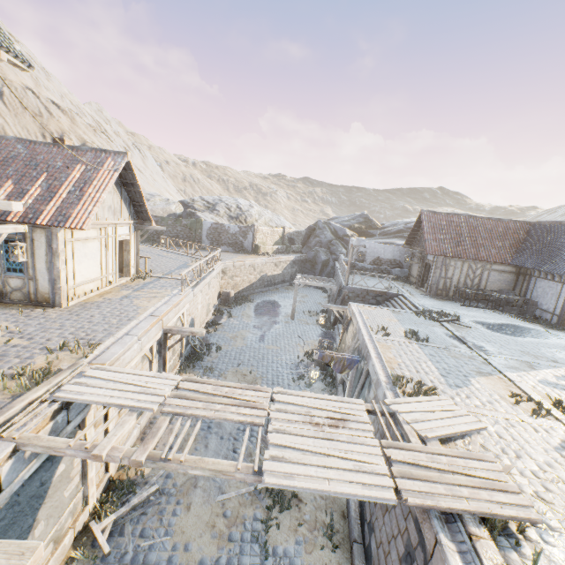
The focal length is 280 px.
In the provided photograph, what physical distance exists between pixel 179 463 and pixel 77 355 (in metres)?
4.86

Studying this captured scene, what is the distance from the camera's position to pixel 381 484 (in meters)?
4.35

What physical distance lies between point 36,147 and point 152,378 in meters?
11.7

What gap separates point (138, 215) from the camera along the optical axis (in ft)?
48.9

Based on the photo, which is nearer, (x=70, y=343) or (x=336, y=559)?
(x=336, y=559)

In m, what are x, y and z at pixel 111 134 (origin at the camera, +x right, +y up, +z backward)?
(-46.52, 40.27, -76.94)

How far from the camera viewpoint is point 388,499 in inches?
162

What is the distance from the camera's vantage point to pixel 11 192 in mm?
10078

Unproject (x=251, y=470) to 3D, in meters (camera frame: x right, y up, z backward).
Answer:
(-0.49, -2.96, -4.44)

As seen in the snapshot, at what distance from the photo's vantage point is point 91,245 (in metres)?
11.6

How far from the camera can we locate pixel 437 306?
56.7ft

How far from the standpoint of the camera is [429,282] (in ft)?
67.5

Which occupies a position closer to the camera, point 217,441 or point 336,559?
point 336,559

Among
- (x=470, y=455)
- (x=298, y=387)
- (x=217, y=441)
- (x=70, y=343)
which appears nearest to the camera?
(x=470, y=455)

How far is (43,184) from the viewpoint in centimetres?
1050

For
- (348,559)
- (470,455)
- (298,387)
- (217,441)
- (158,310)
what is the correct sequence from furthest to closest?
(298,387) > (158,310) > (217,441) > (348,559) > (470,455)

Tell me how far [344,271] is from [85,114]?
8445cm

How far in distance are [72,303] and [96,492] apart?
22.1 feet

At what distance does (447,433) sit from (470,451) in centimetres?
53

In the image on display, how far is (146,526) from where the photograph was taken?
6.62 m

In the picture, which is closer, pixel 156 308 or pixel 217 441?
pixel 217 441

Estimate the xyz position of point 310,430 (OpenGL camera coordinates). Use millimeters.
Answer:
(521, -2773, -5297)

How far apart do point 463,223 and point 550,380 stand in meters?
14.7
